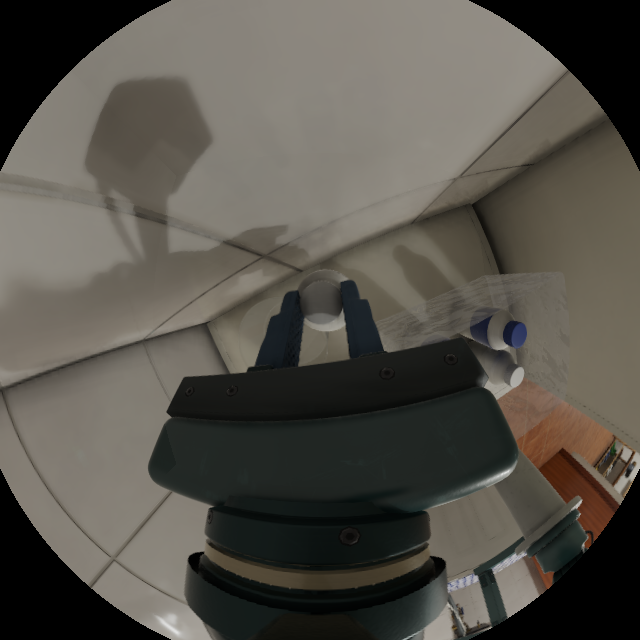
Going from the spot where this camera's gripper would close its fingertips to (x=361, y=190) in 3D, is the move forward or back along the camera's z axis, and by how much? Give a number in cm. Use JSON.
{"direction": "back", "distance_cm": 2.8}

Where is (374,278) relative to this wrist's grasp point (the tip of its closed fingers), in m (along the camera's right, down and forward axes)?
(0.081, -0.047, 0.160)

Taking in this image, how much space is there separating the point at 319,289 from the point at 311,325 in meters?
0.042

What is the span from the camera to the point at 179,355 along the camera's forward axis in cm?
27.1

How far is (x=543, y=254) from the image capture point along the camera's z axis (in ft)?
0.560

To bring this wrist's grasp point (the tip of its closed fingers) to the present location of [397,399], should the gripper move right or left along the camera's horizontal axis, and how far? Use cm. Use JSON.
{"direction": "right", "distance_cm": 1.9}

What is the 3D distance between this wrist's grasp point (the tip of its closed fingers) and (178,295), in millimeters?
123

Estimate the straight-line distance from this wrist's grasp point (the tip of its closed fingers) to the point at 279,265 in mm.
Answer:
110

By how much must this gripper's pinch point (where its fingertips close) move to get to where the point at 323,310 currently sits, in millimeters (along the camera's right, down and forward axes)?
(1, 10, -10)

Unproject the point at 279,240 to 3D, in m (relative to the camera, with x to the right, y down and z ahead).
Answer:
(-0.032, -0.063, 0.158)

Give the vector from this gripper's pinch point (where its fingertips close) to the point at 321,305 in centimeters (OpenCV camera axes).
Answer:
(0.0, 0.6, -1.0)

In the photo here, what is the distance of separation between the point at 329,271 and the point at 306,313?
0.046 meters

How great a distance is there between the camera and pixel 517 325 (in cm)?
16.2

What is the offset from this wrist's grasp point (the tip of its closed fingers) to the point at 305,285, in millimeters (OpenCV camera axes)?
(-13, -11, 13)

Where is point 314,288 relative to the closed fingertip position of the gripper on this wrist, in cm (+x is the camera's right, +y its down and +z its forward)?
(-0.5, -0.5, -1.1)

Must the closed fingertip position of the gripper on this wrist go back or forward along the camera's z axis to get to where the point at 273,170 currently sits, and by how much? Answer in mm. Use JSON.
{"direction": "back", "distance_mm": 81}

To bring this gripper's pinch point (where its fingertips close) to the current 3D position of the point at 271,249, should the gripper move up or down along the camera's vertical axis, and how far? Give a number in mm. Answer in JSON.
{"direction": "up", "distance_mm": 44}

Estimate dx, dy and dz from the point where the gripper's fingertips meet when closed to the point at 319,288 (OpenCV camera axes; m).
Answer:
(-0.002, -0.005, -0.012)

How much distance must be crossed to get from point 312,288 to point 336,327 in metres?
0.046

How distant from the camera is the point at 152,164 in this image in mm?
36
